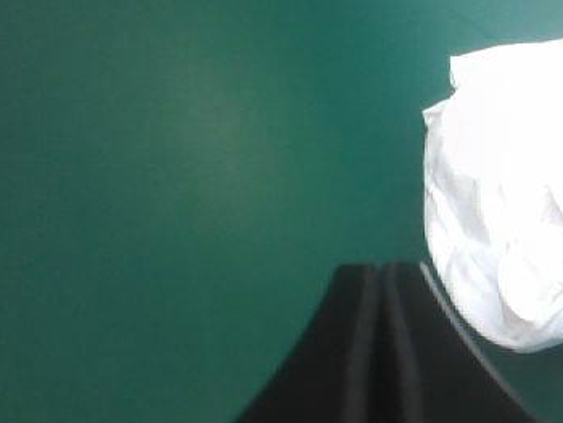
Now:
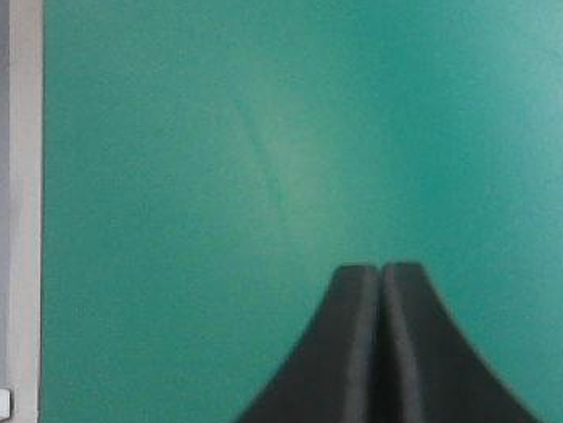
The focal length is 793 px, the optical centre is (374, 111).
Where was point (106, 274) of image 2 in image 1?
out of view
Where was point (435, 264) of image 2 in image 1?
[341, 252]
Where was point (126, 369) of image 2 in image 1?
[22, 385]
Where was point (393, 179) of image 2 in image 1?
[293, 163]
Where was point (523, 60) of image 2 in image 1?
[422, 28]
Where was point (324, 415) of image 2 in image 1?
on the gripper
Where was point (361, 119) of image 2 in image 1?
[256, 101]
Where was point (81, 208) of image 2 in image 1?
out of view
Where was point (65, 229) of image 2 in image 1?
out of view
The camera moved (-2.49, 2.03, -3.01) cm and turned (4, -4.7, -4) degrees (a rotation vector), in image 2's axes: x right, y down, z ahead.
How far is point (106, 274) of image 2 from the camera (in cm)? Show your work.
Same point in image 1: out of view, so can't triangulate
Estimated depth ≈ 57.6 cm
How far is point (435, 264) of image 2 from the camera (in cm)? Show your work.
Same point in image 1: (341, 252)
Lens distortion: small
With the camera's turn undone = (341, 252) rotated by (-4, 4.7, 4) degrees = (394, 309)
Parallax in y = 309 − 264 = 45 px
Pixels from centre = 309 − 111 = 198 px
Depth = (focal length × move down − pixels from centre × move ahead) ÷ parallax = (793 × 2.03 − 198 × (-3.01)) ÷ 45 = (1609.79 − (-595.98)) ÷ 45 = 2205.77 ÷ 45 = 49.0 cm
